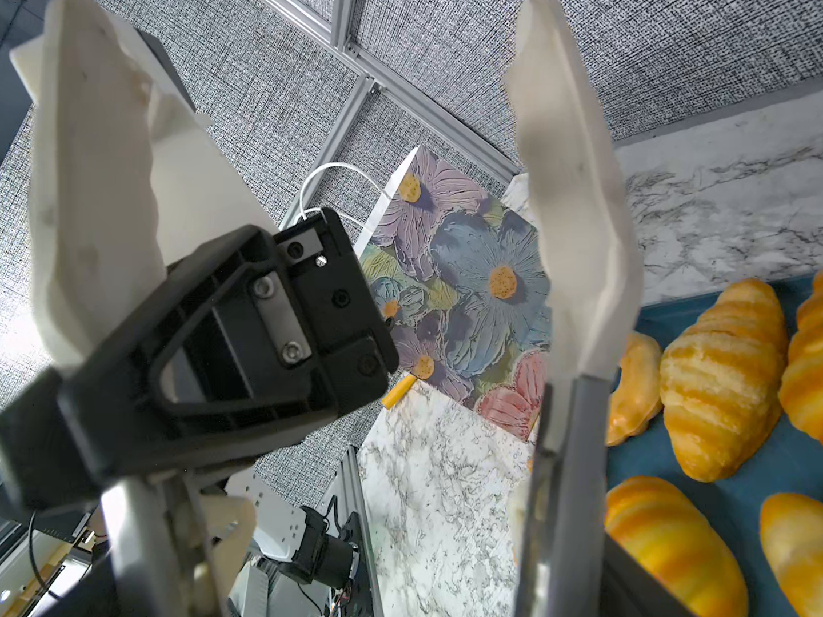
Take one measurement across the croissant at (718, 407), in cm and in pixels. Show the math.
True span ≈ 13.1 cm
Opposite edges: (712, 480), (729, 286)
Span in the image = √((729 - 712)² + (480 - 286)²) = 195 px
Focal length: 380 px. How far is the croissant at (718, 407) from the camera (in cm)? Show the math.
Depth = focal length × true span / span in the image = 380 × 13.1 / 195 = 25.5 cm
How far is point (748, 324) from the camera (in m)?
0.26
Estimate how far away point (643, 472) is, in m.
0.31
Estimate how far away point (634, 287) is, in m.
0.07
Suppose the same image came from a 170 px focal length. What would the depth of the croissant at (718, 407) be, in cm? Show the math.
Depth = focal length × true span / span in the image = 170 × 13.1 / 195 = 11.4 cm
